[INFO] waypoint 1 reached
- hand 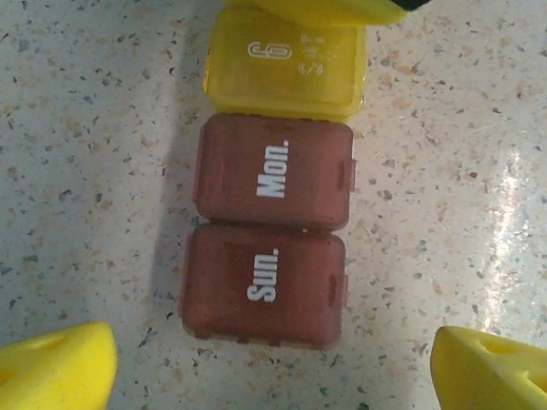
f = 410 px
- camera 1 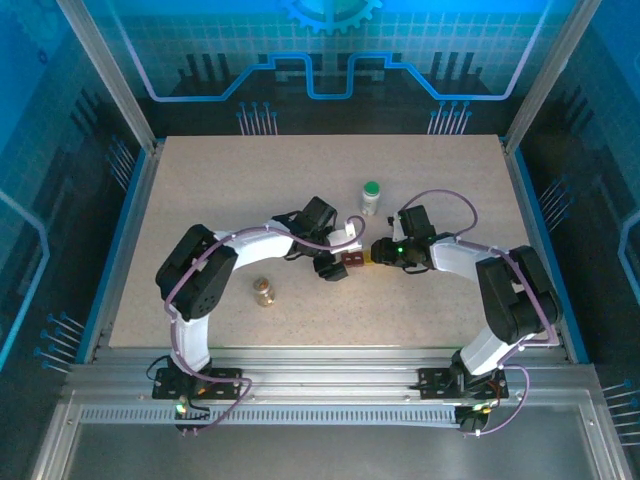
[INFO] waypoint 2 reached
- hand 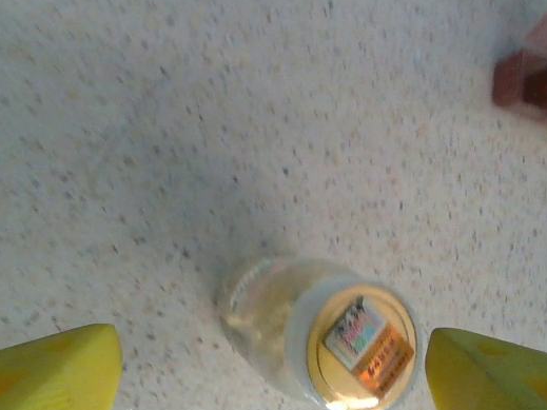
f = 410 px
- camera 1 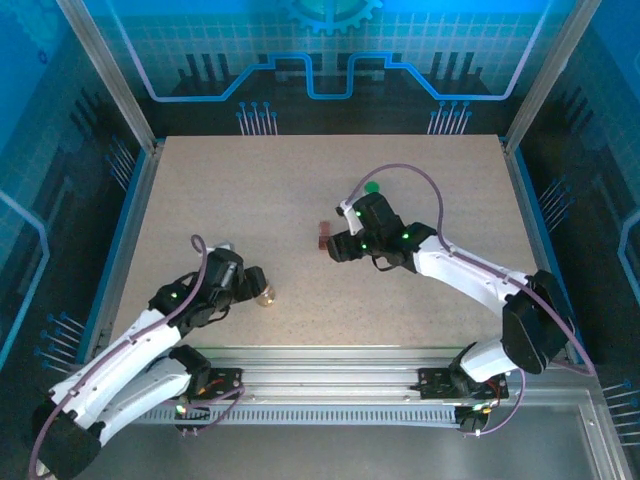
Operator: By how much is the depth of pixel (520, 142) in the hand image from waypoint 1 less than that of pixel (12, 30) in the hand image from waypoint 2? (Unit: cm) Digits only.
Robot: 5.6
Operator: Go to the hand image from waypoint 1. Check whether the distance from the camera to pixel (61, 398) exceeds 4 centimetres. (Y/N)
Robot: Y
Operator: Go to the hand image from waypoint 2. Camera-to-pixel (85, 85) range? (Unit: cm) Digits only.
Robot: 19.0
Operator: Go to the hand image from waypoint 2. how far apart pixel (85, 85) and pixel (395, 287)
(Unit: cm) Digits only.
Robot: 19.3
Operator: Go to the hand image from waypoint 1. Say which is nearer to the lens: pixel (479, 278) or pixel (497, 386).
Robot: pixel (497, 386)
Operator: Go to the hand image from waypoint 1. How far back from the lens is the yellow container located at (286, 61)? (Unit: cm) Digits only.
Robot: 10.5
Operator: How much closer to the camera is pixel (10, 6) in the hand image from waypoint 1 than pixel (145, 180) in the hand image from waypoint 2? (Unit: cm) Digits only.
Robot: 6.1
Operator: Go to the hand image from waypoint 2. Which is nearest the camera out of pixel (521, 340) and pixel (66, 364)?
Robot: pixel (66, 364)
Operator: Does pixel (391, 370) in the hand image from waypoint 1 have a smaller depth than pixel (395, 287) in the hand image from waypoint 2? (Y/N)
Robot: Y
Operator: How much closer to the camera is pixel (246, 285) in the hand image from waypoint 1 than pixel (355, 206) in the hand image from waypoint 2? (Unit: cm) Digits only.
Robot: 12.9
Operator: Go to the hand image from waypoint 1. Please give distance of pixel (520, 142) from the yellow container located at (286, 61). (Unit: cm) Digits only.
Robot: 7.8
